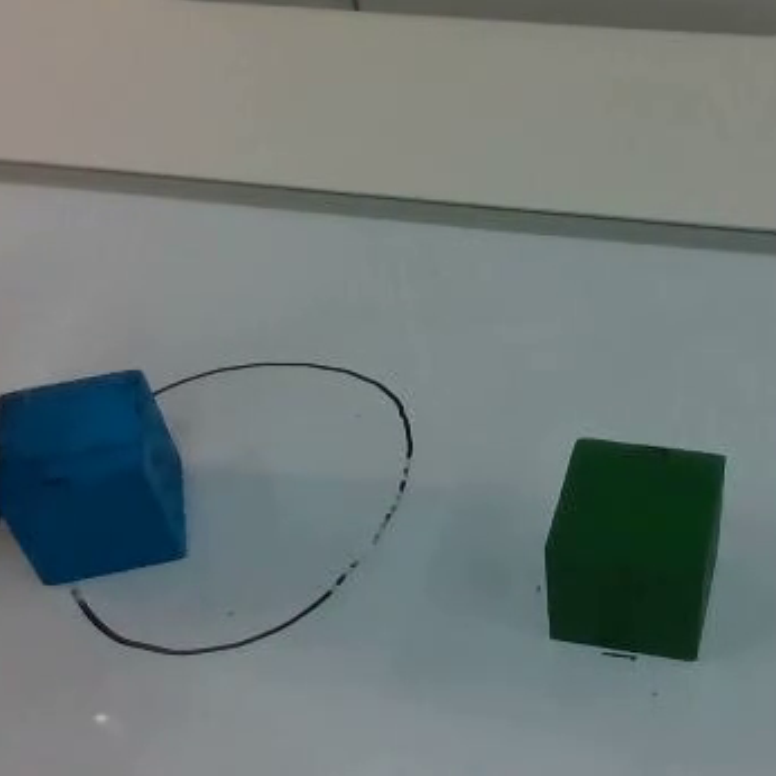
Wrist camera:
(1) Using pixel coordinates with the origin at the top-left corner, does the green cube at column 631, row 550 have a larger x value than the blue cube at column 88, row 456?
Solution: Yes
(2) If the frame were rotated by two half-turns, where would the green cube at column 631, row 550 sit relative to the blue cube at column 88, row 456, left or right?
Solution: Right
